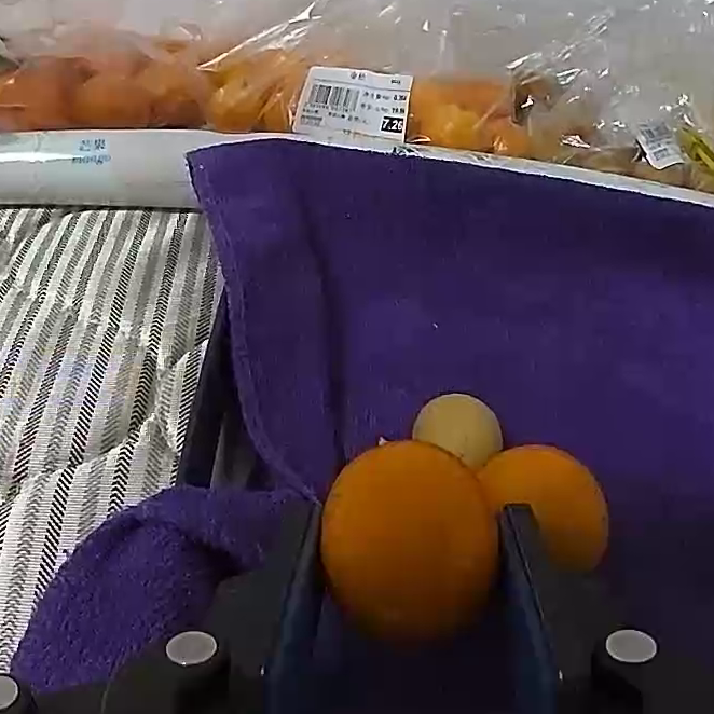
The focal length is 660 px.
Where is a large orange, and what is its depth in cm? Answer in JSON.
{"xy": [409, 531], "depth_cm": 10.2}
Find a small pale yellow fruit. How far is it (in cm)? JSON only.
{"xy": [457, 424], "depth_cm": 16.4}
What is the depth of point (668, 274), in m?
0.263
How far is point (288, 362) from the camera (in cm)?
17.3
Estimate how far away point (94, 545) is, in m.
0.107
